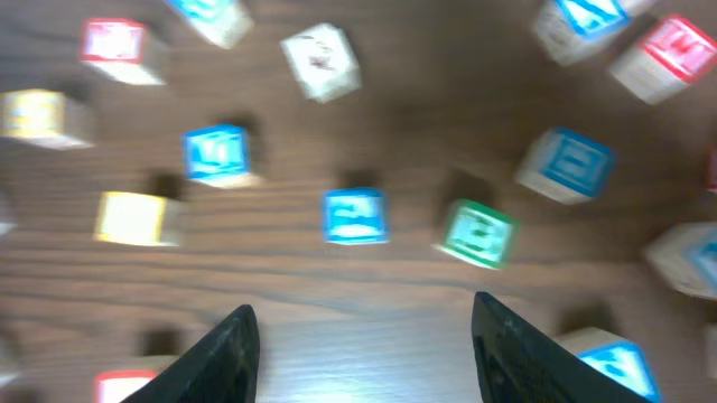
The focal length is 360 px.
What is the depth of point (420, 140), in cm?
24.0
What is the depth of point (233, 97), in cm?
25.6
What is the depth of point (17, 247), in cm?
25.4
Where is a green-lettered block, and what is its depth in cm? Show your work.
Location: (482, 228)
Opposite edges: (447, 222), (508, 246)
Size in pixels = √((508 − 447)² + (246 − 222)²) = 66 px
True size ≈ 3.4 cm
Distance = focal length × true size ÷ size in pixels = 360 × 3.4 ÷ 66 = 18.5 cm
